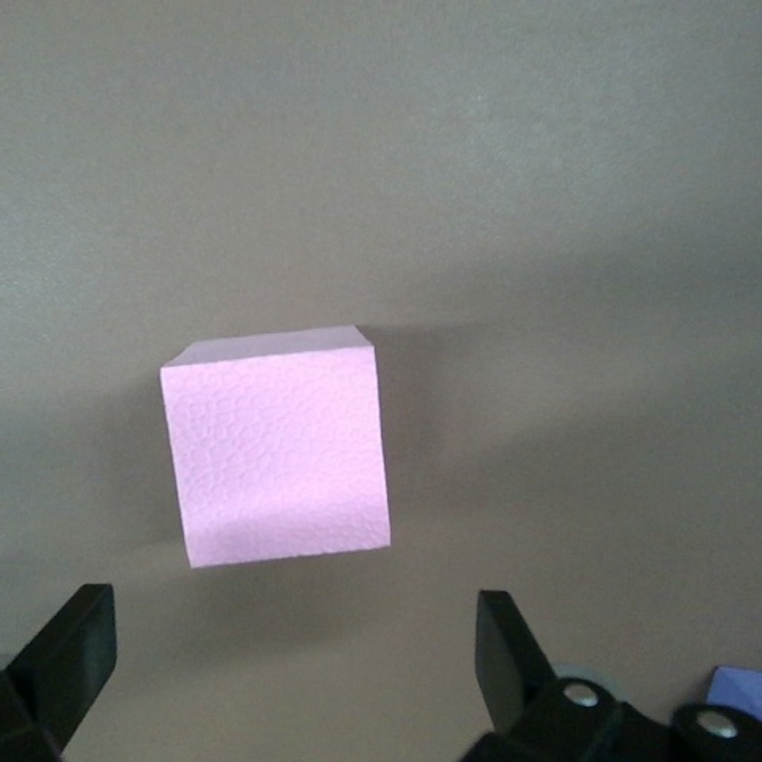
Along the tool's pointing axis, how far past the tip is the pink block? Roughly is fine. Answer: The pink block: 9 millimetres.
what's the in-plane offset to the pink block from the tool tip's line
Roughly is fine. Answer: You'd go 7 millimetres to the left and 55 millimetres up.
